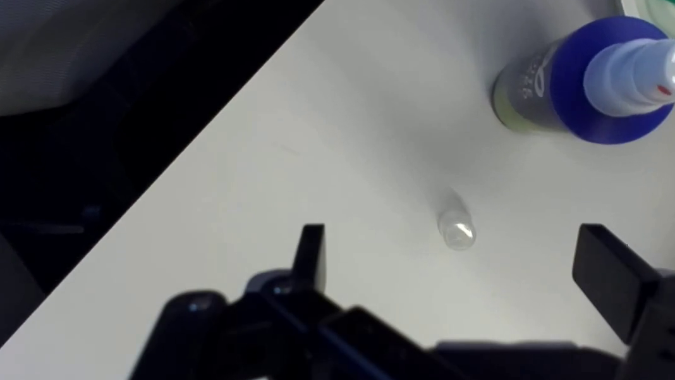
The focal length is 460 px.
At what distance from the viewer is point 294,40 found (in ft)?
1.09

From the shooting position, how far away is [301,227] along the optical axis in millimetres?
355

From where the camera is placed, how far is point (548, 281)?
0.33 metres

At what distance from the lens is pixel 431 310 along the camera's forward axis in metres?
0.35

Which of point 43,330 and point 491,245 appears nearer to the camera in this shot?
point 491,245

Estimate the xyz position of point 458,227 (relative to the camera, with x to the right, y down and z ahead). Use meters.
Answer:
(0.081, 0.025, 0.307)

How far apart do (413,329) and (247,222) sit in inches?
5.95

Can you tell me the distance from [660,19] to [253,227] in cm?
31.6

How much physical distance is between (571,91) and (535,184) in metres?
0.15

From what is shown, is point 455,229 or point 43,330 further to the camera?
point 43,330

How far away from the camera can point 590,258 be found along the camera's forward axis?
14.5cm

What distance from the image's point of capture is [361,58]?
32.9 cm

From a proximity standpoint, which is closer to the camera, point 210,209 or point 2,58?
point 210,209

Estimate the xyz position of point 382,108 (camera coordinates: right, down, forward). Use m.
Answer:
(0.032, -0.059, 0.332)

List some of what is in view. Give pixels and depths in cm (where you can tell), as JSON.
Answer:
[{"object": "bottle", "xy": [564, 86], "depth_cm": 18.7}, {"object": "clear cap", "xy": [457, 229]}, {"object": "pale spray nozzle", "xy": [655, 76], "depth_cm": 13.9}, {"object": "white table", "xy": [238, 213], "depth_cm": 35.6}]

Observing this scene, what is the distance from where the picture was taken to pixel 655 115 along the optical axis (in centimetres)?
18.0

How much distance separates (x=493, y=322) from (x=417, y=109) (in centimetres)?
16.9

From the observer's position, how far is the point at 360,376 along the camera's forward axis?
83 millimetres
